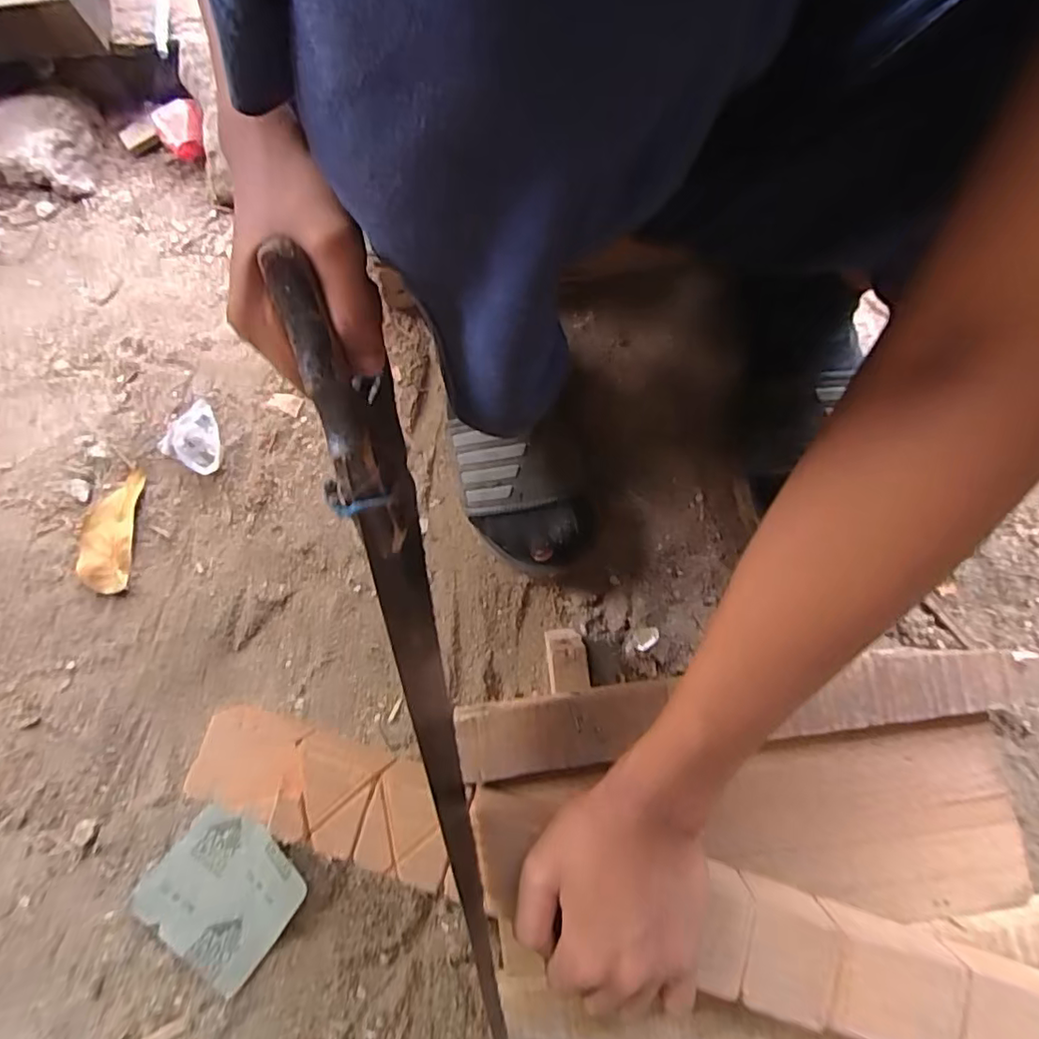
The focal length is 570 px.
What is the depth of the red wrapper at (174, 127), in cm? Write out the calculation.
Edge pixels: (183, 98), (183, 162)
True size ≈ 6.3 cm
Size in pixels = 162 - 98 = 64 px
Distance from the camera = focal length × true size / size in pixels = 570 × 6.3 / 64 = 56.1 cm
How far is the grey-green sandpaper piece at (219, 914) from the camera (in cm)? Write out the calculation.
Edge pixels: (274, 839), (171, 952)
True size ≈ 12.4 cm
Size in pixels = √((274 - 171)² + (952 - 839)²) = 153 px
Distance from the camera = focal length × true size / size in pixels = 570 × 12.4 / 153 = 46.2 cm
